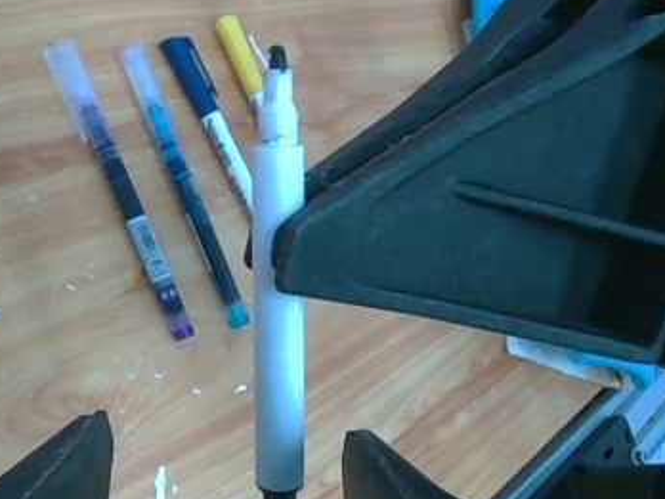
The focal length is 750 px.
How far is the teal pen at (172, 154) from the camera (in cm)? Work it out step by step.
Actual size ≈ 14.0 cm
Endpoints: (131, 47), (238, 325)
Size in the image = √((238 − 131)² + (325 − 47)²) = 298 px
Distance = focal length × actual size ÷ size in the image = 750 × 14.0 ÷ 298 = 35.2 cm
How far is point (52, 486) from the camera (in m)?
0.11
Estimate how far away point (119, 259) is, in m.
0.33
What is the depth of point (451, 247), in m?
0.14
